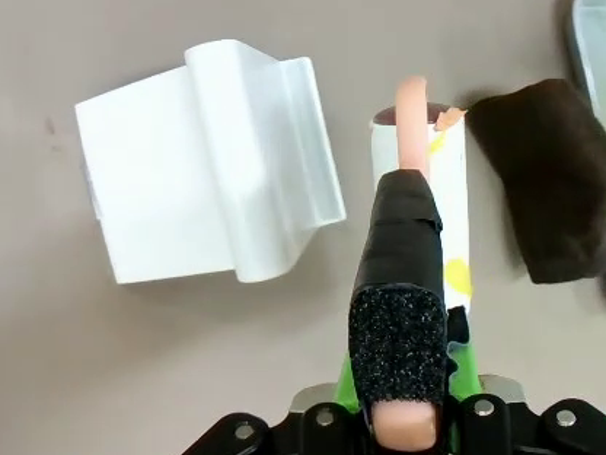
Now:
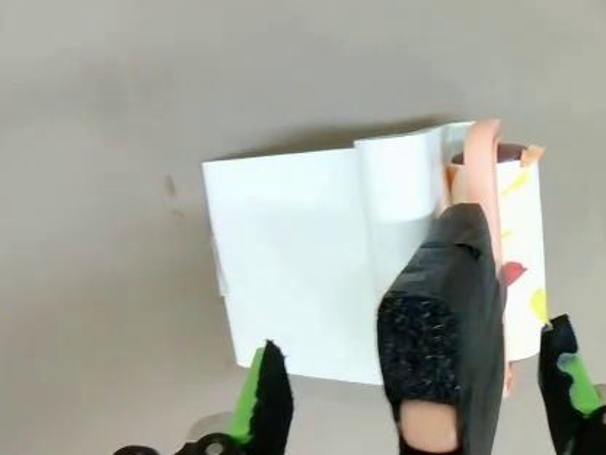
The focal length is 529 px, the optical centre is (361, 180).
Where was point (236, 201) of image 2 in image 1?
[101, 130]
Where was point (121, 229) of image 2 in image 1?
[11, 166]
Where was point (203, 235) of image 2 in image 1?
[78, 166]
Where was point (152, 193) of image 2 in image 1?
[34, 133]
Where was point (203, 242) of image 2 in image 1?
[78, 172]
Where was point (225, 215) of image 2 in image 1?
[93, 144]
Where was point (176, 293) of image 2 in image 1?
[59, 219]
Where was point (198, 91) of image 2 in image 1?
[68, 47]
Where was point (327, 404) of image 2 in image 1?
[201, 317]
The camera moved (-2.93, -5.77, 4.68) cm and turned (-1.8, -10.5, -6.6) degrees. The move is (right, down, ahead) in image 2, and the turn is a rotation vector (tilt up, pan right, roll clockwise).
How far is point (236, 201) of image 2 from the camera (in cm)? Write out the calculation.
Same point in image 1: (101, 130)
Lens distortion: too large to triangulate
Depth ≈ 23.1 cm
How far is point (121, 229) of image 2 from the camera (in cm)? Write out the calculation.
Same point in image 1: (11, 166)
Lens distortion: too large to triangulate
Depth ≈ 22.7 cm
